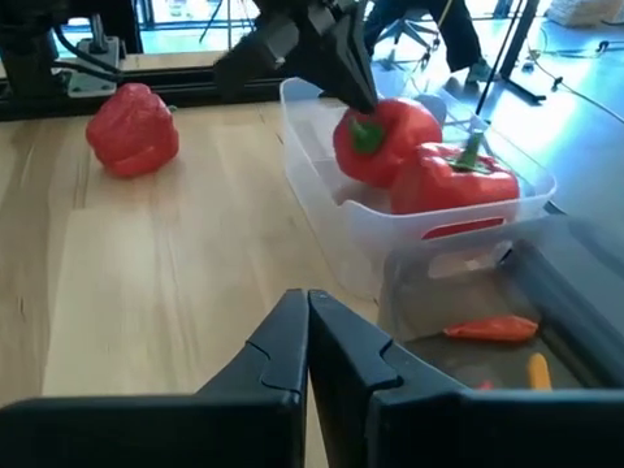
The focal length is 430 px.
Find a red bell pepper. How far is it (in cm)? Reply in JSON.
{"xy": [130, 130], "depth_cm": 36.0}
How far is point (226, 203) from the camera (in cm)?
36.4
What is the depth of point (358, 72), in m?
0.306
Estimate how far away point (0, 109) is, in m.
0.446
